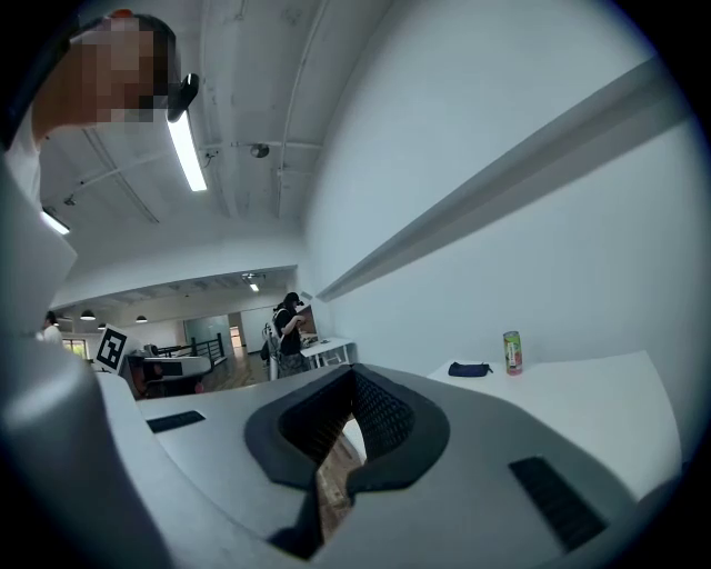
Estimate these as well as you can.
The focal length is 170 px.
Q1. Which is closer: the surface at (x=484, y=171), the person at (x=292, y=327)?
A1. surface at (x=484, y=171)

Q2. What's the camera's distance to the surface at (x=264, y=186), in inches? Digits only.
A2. 91.5

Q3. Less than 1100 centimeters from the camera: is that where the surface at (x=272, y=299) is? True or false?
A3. True.

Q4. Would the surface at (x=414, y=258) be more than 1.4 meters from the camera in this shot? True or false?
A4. False.

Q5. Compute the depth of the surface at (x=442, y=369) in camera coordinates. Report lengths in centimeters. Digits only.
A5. 66.1

